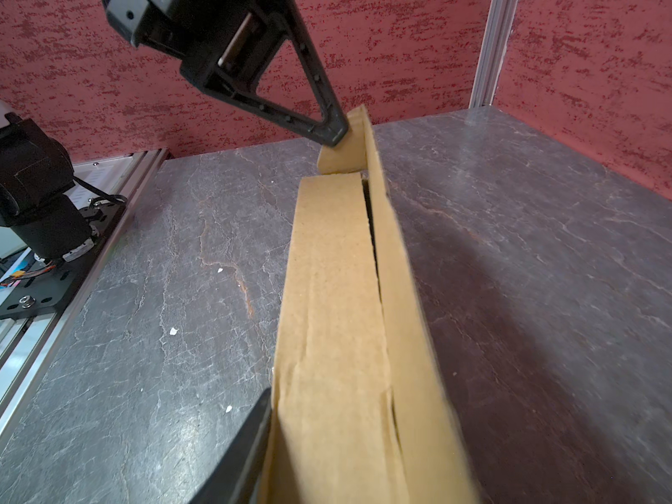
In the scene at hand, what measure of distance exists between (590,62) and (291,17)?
0.544 metres

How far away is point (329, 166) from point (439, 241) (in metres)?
0.210

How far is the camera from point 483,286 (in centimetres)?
29.0

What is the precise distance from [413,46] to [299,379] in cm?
68.6

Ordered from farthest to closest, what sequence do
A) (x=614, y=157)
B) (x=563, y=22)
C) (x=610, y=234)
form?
(x=563, y=22), (x=614, y=157), (x=610, y=234)

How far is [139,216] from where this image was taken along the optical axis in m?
0.424

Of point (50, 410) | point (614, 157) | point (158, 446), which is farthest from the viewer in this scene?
point (614, 157)

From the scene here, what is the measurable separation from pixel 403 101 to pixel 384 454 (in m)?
0.705

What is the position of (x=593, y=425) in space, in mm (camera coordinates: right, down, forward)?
(176, 111, 202)

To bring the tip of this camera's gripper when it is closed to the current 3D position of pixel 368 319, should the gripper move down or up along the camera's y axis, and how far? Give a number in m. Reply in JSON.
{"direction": "up", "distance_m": 0.028}

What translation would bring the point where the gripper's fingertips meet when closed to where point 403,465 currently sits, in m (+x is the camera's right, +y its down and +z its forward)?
(0.018, -0.006, -0.034)

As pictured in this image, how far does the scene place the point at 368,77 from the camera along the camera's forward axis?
23.73 inches

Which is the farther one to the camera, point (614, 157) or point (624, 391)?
point (614, 157)

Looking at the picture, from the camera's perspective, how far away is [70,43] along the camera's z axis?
47.1cm

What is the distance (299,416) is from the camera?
0.078 metres

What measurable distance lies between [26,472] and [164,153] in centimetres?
54.1

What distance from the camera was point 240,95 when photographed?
0.496 ft

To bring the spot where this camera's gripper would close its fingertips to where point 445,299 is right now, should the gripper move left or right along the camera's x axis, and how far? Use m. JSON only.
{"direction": "right", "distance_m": 0.111}

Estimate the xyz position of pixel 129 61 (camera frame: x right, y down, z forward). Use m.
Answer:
(-0.382, -0.329, 0.502)

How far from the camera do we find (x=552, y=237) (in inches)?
12.96

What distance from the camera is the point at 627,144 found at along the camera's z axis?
41.8 cm

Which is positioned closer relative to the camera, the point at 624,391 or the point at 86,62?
the point at 624,391

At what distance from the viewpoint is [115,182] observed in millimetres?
511

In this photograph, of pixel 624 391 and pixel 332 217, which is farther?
pixel 624 391

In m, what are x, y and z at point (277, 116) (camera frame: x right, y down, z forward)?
(-0.034, -0.073, 0.159)

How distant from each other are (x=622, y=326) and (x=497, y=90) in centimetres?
56.9

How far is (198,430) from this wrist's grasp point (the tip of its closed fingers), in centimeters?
17.5
